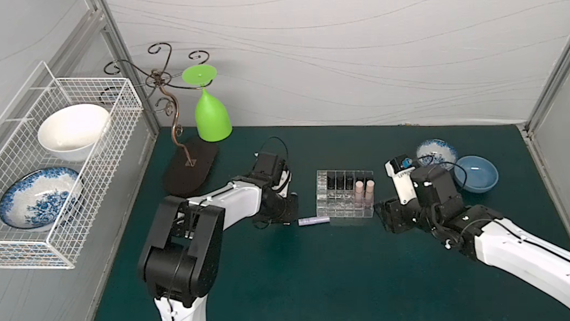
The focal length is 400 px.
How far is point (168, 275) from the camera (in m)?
0.53
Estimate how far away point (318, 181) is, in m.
1.04
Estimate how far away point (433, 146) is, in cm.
113.6
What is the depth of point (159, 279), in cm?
53.3
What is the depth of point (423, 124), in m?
1.27
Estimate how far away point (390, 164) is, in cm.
79.1
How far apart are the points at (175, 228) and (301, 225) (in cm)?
45.3
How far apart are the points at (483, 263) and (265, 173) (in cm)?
45.9
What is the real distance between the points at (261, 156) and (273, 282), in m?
0.31
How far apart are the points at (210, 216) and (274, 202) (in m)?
0.27
